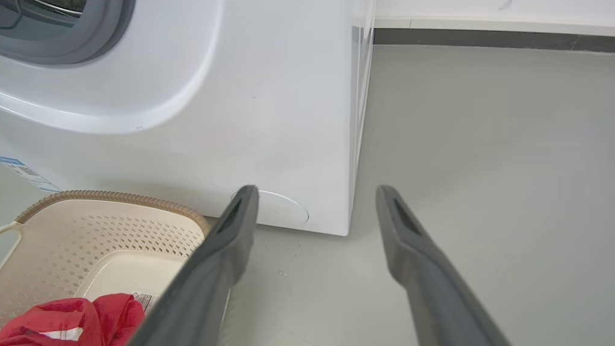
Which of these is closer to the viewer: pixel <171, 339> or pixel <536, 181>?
Pixel <171, 339>.

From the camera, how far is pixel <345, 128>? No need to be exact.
About 27cm.

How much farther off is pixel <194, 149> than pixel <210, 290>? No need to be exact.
About 27cm.

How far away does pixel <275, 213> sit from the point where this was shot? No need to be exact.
About 44cm.

